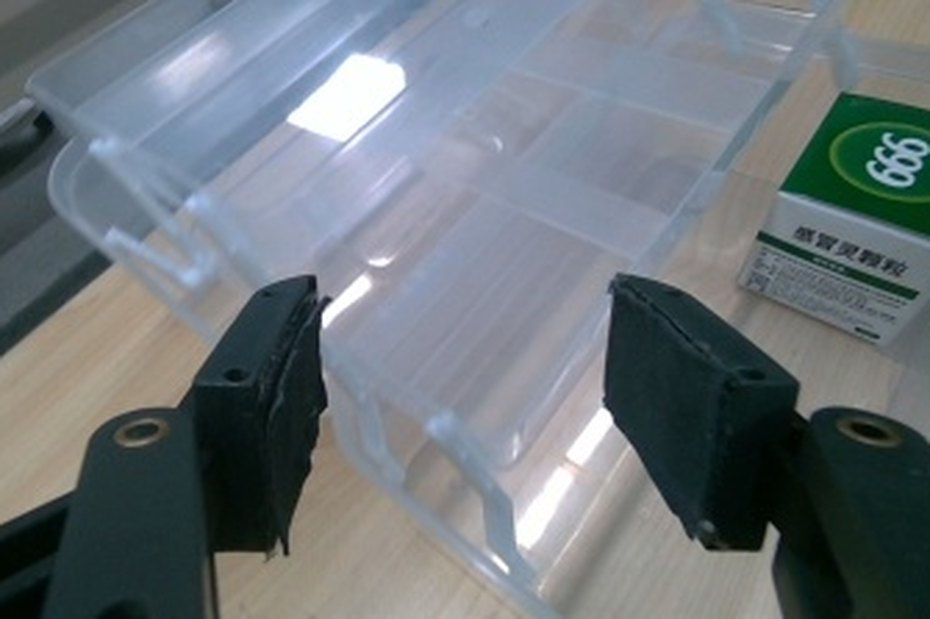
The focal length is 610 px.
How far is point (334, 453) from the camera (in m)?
0.332
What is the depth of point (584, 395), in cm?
32.4
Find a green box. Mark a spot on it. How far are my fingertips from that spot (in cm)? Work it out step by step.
Where the fingertips would meet: at (457, 295), depth ≈ 11.2 cm
Green box: at (875, 215), depth ≈ 26.2 cm
Forward = object depth - fingertip depth = 26.2 - 11.2 = 15.0 cm
Right of the fingertips ≈ 19.7 cm
Down from the fingertips ≈ -3.3 cm
Distance = √(forward² + right² + down²) = √(15.0² + 19.7² + (-3.3)²) = 25.0 cm
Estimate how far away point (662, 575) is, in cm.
26.7
